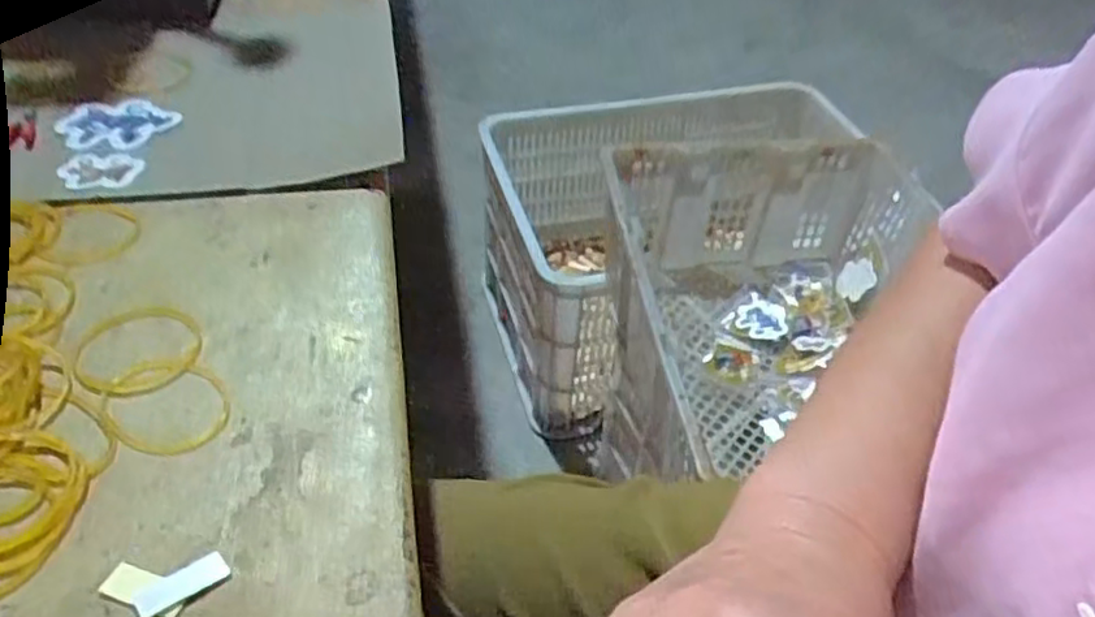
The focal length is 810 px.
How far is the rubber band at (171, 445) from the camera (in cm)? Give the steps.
Endpoints: (115, 437), (226, 392)
Actual span: about 4.7 cm
Apparent span = sqrt((226 - 115)^2 + (437 - 392)^2) = 120 px
Depth = focal length * actual span / apparent span = 810 * 4.7 / 120 = 31.7 cm
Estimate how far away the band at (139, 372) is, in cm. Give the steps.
Endpoints: (73, 373), (201, 331)
Actual span: about 5.5 cm
Apparent span = sqrt((201 - 73)^2 + (373 - 331)^2) = 135 px
Depth = focal length * actual span / apparent span = 810 * 5.5 / 135 = 33.0 cm
